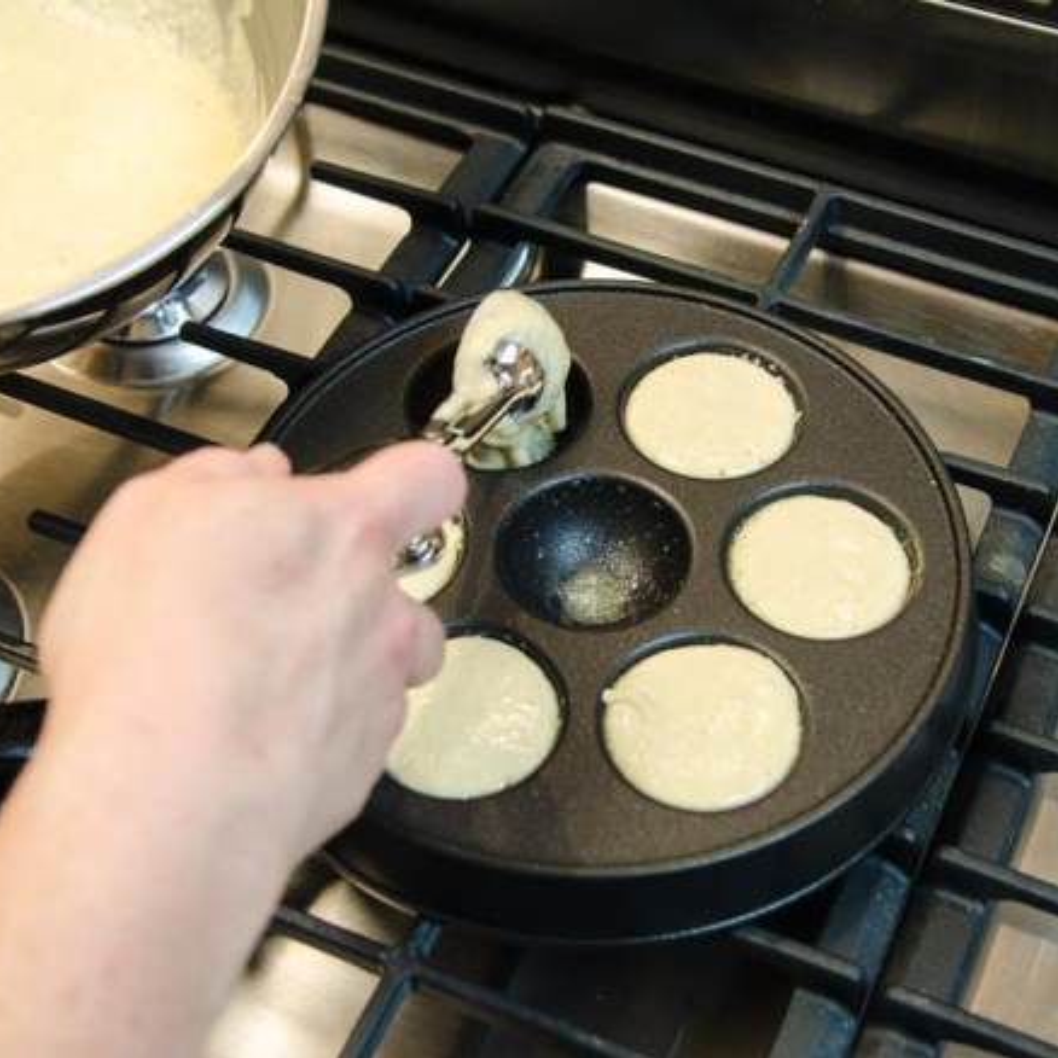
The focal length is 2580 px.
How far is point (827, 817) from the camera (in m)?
0.733
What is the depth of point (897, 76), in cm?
90.0
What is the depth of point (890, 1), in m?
0.876
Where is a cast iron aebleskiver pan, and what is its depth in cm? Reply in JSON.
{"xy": [670, 597], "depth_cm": 80.0}
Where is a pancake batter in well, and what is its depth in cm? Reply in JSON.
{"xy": [704, 725], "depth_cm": 75.6}
